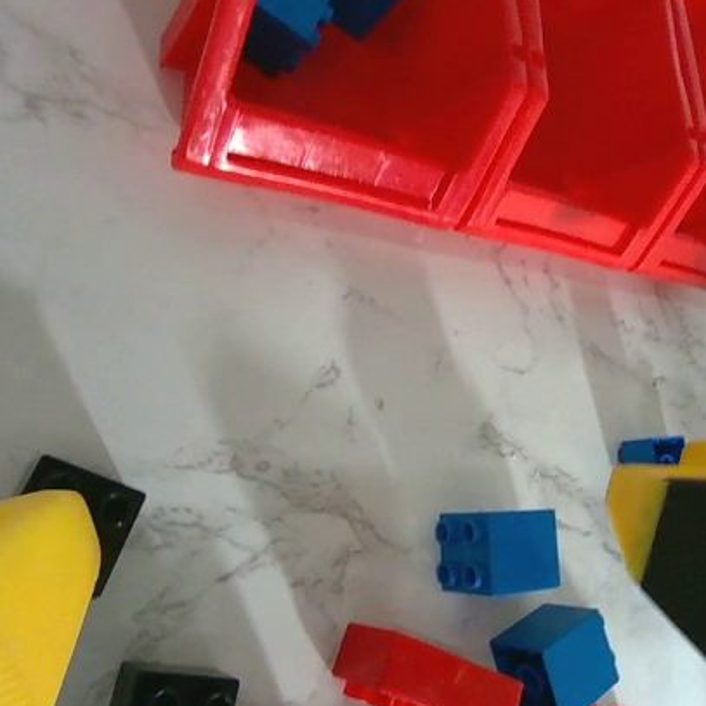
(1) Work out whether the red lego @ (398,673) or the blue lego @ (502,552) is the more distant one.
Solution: the blue lego
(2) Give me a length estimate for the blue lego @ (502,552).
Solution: 4.8 centimetres
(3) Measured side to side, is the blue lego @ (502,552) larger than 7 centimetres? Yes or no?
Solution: no
